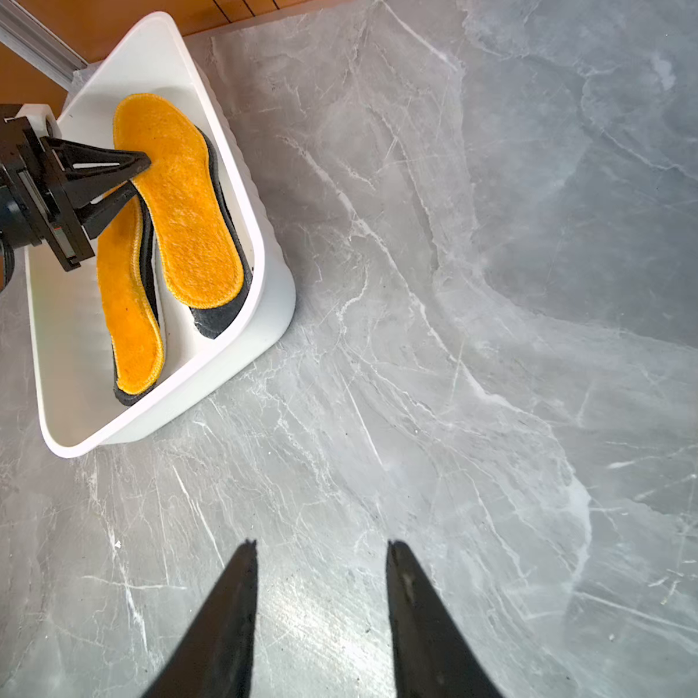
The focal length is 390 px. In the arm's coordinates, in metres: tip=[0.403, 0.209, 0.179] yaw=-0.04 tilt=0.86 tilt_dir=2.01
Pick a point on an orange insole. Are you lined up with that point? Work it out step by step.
Orange insole: pixel (203, 272)
Spot straight below the gripper: (452, 502)
Offset right in the image ≈ -0.181 m
Offset up in the image ≈ 0.161 m
Image right, in the arm's axes = (cos(yaw), sin(yaw)) = (cos(-0.04), sin(-0.04)) = (0.999, -0.040)
Image up, in the arm's axes = (-sin(yaw), cos(yaw)) = (0.040, 0.999)
Move = offset right × image right + offset up × image up = -0.181 × (0.999, -0.040) + 0.161 × (0.040, 0.999) = (-0.174, 0.168) m
New position = tip + move = (0.403, 0.209) + (-0.174, 0.168) = (0.229, 0.377) m
Length of the move = √((-0.174)² + 0.168²) = 0.242 m
Lined up (within 0.02 m)? 0.242 ≥ 0.02, so no
